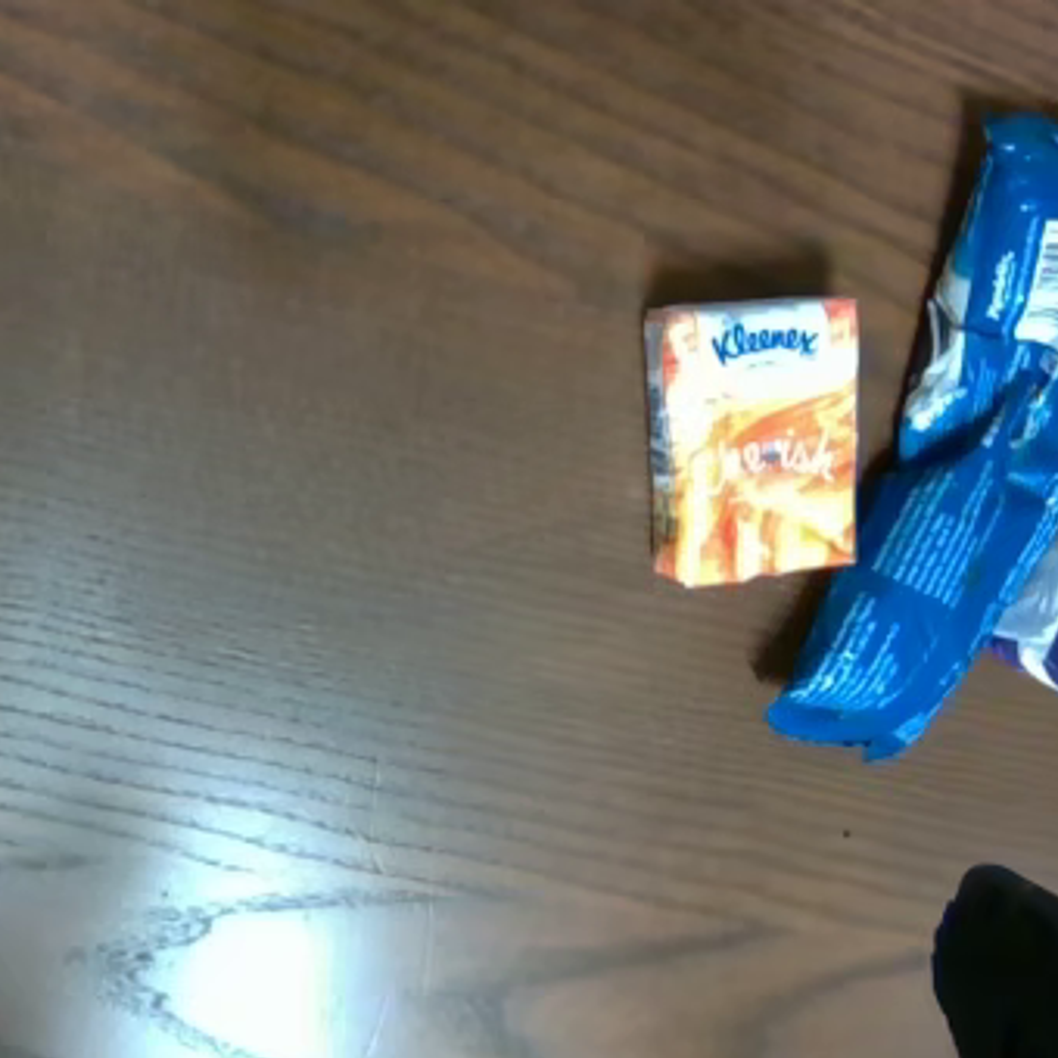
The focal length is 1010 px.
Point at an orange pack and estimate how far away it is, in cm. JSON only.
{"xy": [751, 362], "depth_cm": 25.9}
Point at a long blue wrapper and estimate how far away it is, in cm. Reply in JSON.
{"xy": [1037, 290], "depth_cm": 26.8}
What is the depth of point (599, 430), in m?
0.29
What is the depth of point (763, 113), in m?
0.28
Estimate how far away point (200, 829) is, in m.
0.29
